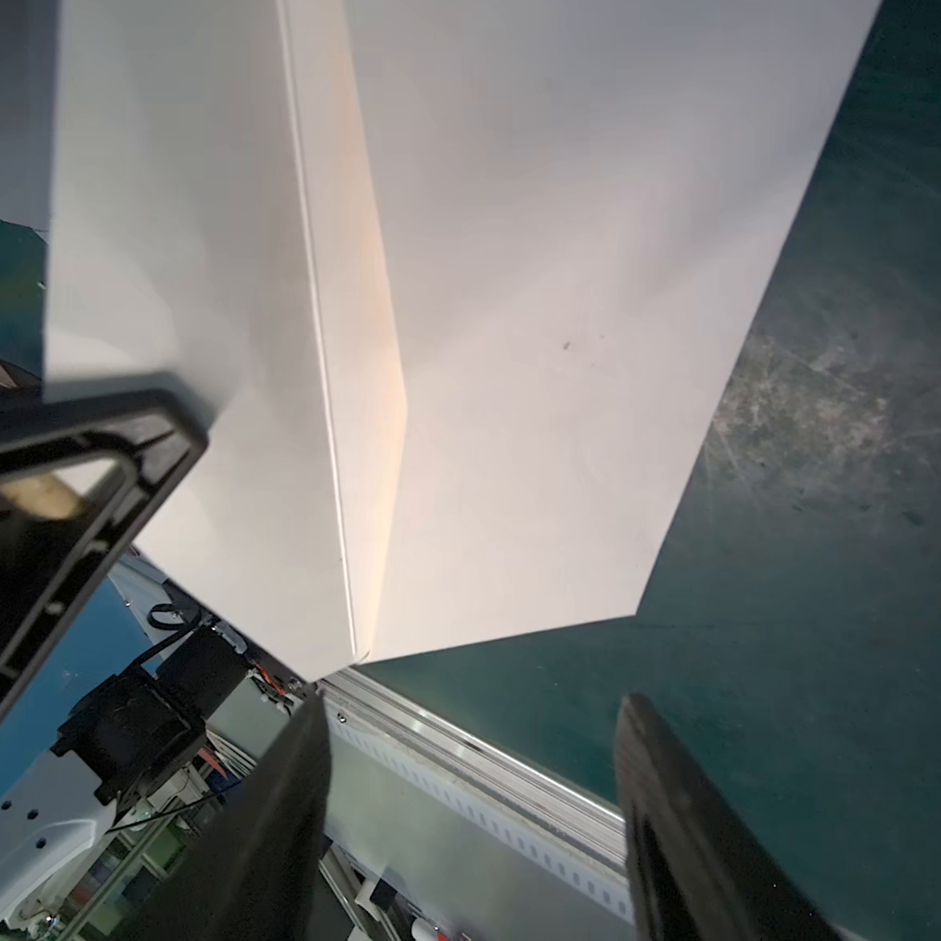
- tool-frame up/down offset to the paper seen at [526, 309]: 45 millimetres up
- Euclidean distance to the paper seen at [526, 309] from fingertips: 107 millimetres
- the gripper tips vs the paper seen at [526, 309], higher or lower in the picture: lower
